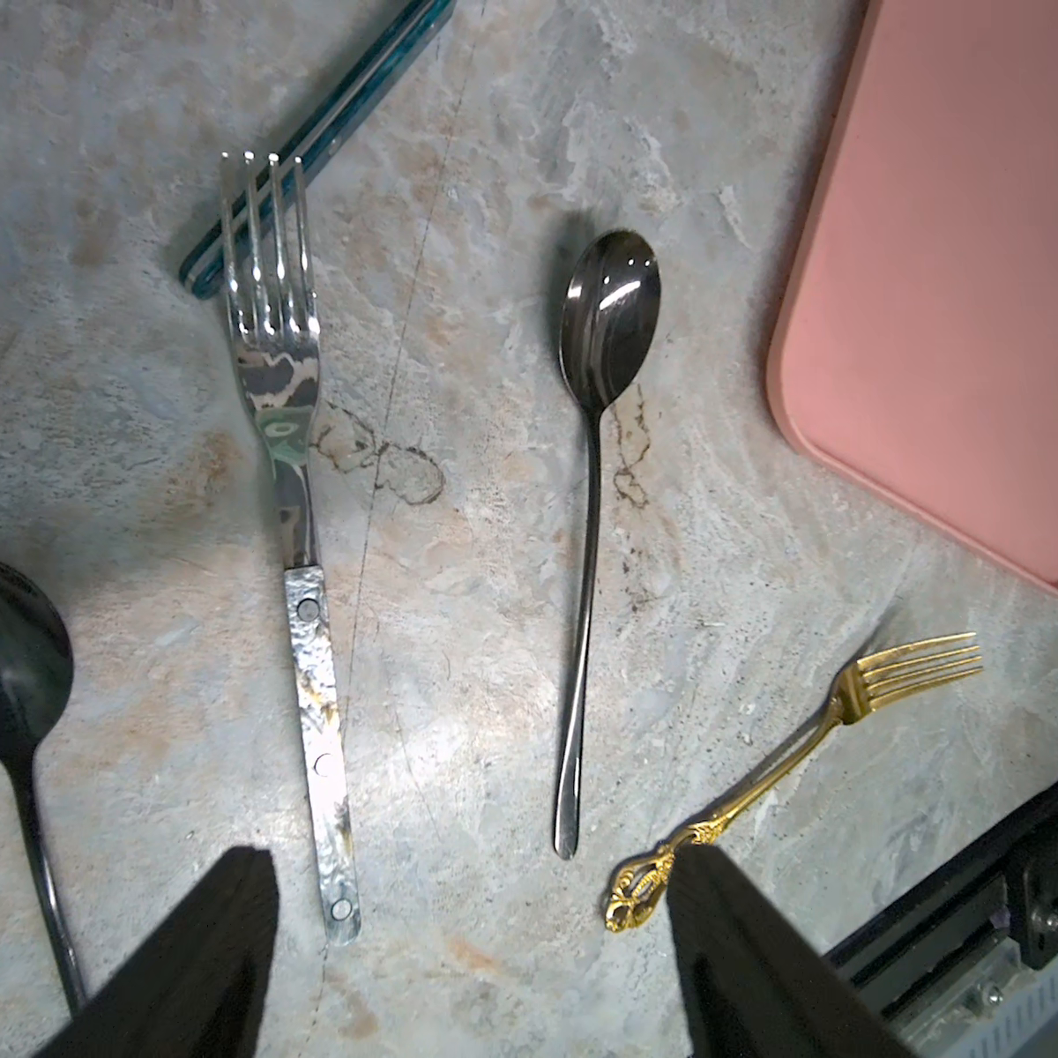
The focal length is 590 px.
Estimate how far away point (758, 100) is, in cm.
23.3
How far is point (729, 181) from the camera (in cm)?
23.1
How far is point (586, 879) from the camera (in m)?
0.230
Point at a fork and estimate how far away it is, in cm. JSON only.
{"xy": [315, 716], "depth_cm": 18.1}
